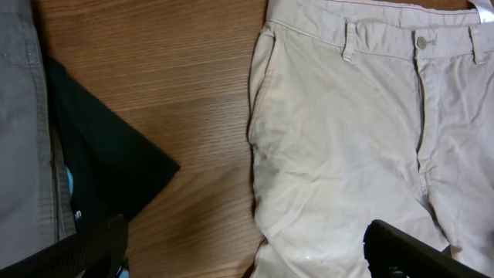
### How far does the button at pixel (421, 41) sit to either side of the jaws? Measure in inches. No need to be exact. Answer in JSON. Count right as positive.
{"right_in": 10}

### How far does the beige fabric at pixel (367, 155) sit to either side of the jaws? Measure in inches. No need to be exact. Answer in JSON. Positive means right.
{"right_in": 6}

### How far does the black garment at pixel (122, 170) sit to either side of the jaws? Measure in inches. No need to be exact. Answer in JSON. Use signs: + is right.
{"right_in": -6}

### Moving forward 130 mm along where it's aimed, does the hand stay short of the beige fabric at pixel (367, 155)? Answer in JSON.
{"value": true}

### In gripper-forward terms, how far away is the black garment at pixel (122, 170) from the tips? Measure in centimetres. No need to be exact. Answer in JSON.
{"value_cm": 18}

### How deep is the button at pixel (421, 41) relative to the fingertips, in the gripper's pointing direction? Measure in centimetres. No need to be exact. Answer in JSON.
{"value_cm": 31}

